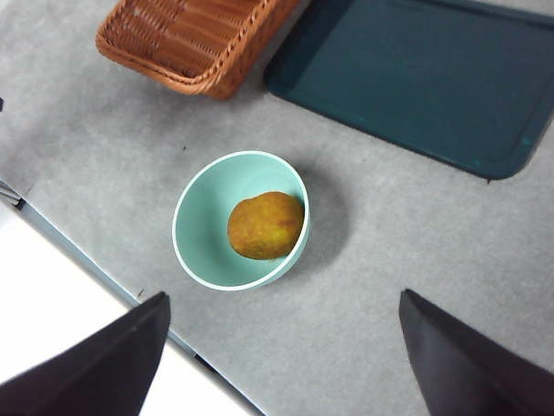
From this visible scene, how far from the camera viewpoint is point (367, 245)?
346 mm

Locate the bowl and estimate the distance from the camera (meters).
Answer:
(202, 235), 0.375 meters

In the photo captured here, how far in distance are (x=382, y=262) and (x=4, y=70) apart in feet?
2.017

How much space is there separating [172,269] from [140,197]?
0.310 feet

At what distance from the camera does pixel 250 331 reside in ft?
1.162

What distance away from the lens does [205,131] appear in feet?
1.470

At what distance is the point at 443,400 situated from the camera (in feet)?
0.315

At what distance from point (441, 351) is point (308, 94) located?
13.88 inches

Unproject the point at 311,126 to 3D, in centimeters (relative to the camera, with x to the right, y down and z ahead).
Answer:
(3.4, -8.0, 40.5)

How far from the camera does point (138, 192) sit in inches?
17.66

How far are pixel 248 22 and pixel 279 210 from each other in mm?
191

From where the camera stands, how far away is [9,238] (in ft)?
1.591

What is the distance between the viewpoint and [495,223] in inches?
12.53

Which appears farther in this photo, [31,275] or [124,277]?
[31,275]

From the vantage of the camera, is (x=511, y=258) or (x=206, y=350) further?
(x=206, y=350)

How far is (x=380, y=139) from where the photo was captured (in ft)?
1.230

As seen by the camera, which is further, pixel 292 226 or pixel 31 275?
pixel 31 275

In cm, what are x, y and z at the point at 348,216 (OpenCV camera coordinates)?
(6.3, 0.7, 36.0)

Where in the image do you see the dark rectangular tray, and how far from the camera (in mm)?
(424, 70), 381 mm
